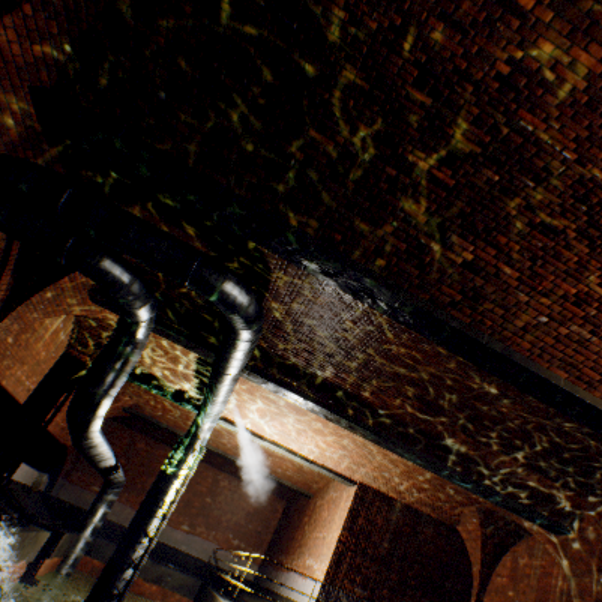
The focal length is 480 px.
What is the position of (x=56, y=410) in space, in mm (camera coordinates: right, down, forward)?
(-7483, 3488, 15714)

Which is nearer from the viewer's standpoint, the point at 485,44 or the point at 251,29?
the point at 485,44

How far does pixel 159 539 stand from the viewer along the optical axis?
21.5m

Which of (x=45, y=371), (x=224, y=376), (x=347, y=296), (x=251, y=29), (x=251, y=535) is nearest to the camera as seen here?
(x=251, y=29)

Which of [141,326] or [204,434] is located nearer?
[141,326]

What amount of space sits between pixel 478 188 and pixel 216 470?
21.5 meters

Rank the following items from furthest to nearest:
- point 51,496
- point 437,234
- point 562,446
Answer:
point 51,496 > point 562,446 > point 437,234

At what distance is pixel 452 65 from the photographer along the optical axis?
157 inches

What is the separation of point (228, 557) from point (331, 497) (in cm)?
825

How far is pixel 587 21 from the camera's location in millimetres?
3247

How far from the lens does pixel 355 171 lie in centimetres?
521

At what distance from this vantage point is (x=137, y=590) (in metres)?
18.6

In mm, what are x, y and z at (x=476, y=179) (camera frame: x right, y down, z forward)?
(1760, -1192, 4697)

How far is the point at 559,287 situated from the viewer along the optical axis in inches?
204

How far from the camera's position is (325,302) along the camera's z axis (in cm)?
758

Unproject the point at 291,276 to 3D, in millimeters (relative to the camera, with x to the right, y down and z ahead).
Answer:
(-96, -328, 7284)

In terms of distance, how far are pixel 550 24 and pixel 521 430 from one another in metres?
7.03

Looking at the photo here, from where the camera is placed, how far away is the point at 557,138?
4.03 meters

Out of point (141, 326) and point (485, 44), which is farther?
point (141, 326)

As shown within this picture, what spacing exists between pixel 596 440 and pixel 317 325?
5.05 meters

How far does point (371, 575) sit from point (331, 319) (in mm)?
9708

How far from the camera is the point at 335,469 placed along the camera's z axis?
1468 cm

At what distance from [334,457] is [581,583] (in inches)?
281
